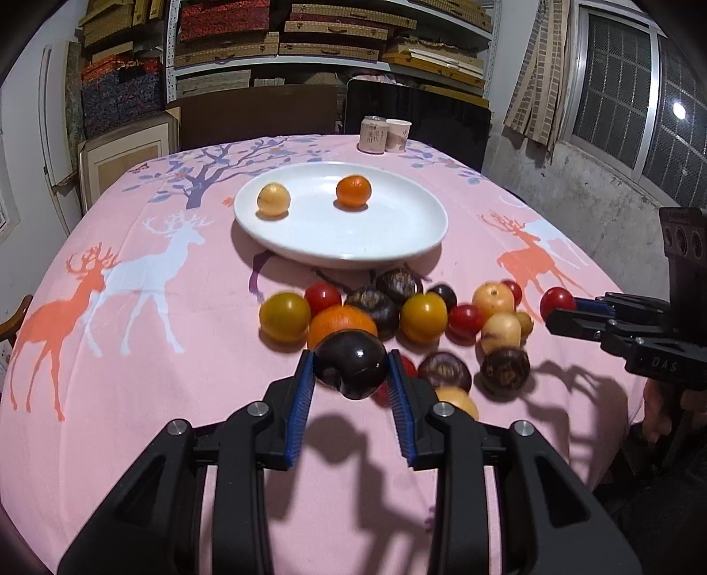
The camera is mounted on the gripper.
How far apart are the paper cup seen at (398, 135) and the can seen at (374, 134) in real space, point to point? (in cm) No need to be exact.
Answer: about 7 centimetres
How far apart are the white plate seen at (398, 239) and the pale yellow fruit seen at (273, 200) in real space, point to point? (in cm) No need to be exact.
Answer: about 15 centimetres
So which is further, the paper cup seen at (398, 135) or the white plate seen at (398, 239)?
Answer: the paper cup
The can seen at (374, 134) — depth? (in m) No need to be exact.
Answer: about 0.57 metres
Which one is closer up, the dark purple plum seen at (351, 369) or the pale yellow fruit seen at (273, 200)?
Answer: the dark purple plum
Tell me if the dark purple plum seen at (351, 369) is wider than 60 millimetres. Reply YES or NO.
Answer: NO
